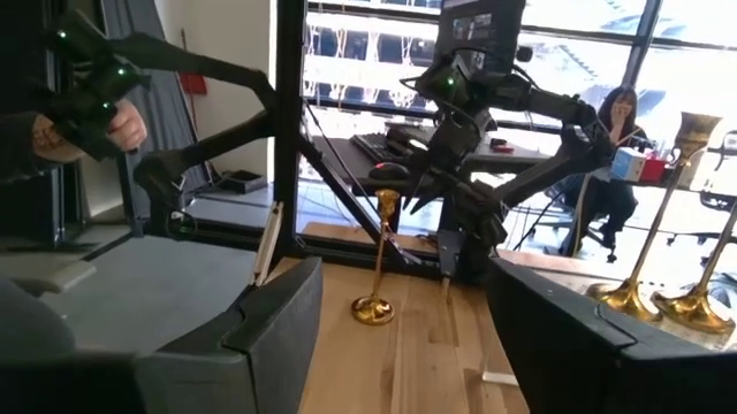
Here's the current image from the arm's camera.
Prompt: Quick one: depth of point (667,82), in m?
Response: 3.350

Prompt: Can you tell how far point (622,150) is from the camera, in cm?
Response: 223.4

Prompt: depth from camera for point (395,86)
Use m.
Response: 3.395

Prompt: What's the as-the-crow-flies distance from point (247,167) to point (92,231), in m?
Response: 1.432

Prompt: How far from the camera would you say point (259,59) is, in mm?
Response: 3353

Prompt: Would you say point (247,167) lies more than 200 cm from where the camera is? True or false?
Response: true

